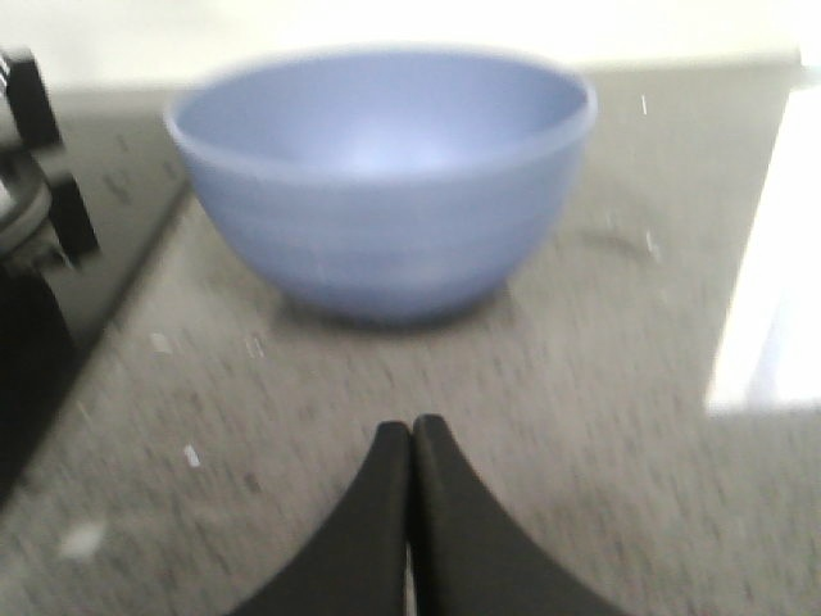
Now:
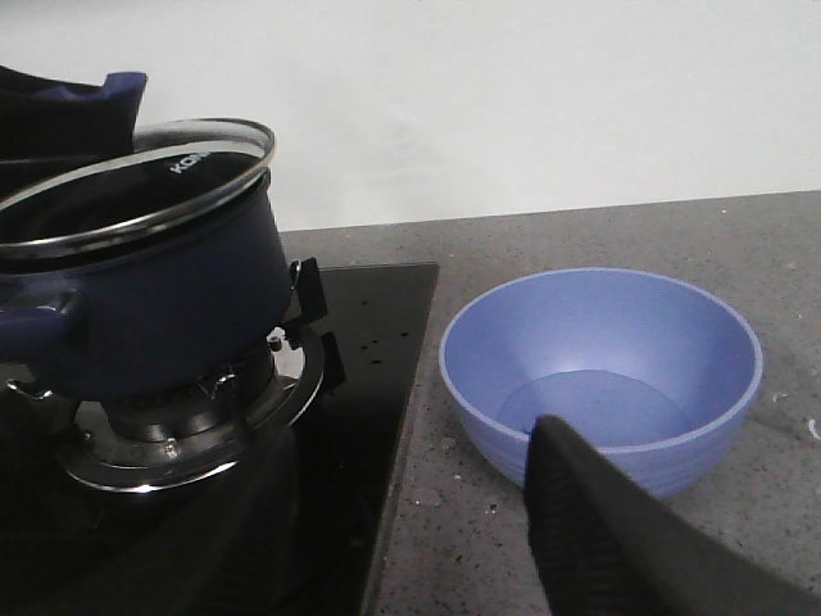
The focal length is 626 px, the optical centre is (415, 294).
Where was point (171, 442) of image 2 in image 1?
out of view
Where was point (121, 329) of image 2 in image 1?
out of view
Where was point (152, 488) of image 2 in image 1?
out of view
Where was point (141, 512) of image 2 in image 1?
out of view
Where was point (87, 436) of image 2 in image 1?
out of view
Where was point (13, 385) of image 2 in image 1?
out of view
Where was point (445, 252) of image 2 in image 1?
hidden
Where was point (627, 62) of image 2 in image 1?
out of view
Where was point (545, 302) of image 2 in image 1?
[345, 102]
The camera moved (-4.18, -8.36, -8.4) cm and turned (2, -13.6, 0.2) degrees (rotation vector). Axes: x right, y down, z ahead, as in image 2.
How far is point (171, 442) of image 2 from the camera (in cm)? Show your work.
Match in image 1: out of view, so can't triangulate
Depth by eye ≈ 37.9 cm
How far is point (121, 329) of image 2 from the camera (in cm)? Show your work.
Match in image 1: out of view, so can't triangulate
Depth by eye ≈ 31.2 cm
